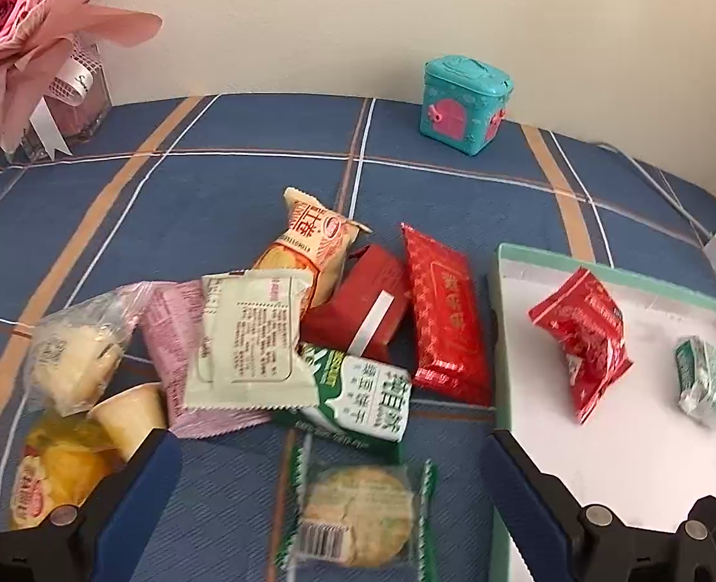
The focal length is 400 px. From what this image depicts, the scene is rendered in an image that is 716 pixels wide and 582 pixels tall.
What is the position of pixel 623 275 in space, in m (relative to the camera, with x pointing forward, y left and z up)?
(0.263, -0.212, 0.017)

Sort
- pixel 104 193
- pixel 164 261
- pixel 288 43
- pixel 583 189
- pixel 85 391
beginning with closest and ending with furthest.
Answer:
pixel 85 391 < pixel 164 261 < pixel 104 193 < pixel 583 189 < pixel 288 43

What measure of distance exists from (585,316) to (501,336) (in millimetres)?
54

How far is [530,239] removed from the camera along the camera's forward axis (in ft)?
1.02

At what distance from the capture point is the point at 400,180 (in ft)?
1.12

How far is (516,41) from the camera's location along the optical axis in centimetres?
38.0

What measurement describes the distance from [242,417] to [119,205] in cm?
24.4

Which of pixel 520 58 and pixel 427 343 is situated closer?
pixel 427 343

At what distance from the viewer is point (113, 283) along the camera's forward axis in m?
0.26

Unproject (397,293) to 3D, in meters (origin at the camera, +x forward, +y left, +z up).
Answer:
(0.240, -0.024, -0.001)

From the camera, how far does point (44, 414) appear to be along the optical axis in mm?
169

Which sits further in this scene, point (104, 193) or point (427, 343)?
point (104, 193)

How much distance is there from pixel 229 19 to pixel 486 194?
1.202ft

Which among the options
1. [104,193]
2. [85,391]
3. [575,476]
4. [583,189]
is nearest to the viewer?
[85,391]

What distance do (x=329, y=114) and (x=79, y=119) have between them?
325mm

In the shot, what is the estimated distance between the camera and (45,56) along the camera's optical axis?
0.23 meters

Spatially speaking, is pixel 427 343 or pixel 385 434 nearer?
pixel 385 434

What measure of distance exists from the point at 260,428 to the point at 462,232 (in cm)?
21.1

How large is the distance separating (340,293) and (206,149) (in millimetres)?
249

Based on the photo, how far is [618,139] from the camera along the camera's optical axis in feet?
1.46

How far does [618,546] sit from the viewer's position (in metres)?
0.05

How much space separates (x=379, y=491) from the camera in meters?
0.17

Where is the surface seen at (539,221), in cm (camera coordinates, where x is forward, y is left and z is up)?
(32.5, -16.3, 6.4)
